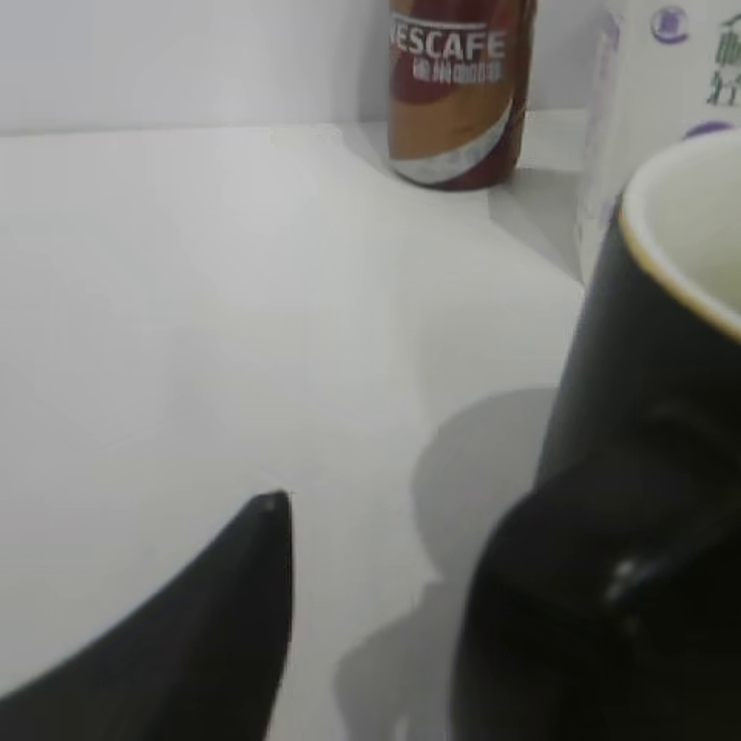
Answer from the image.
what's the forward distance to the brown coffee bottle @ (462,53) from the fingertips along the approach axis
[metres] 0.20m
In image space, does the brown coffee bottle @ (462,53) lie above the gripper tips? yes
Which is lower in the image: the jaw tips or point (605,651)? point (605,651)
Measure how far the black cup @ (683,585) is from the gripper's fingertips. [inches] 2in
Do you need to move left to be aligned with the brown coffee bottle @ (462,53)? no
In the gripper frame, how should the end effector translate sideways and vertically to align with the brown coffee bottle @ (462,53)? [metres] 0.02m right and 0.08m up
